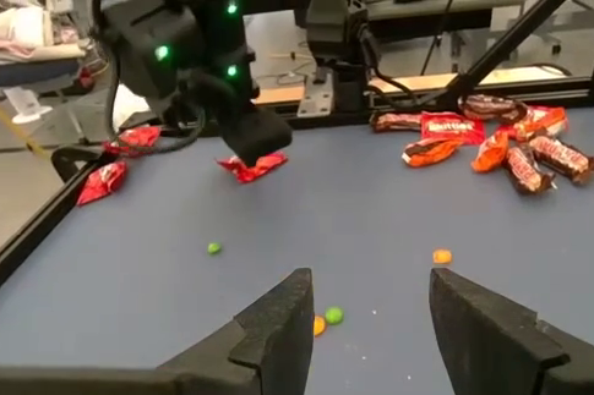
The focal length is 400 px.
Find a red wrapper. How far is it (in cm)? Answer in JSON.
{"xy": [104, 182], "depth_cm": 51.9}
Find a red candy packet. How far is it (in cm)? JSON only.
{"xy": [445, 126], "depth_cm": 54.6}
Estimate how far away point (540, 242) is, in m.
0.372
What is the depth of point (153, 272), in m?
0.400
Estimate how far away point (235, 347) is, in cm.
6.4
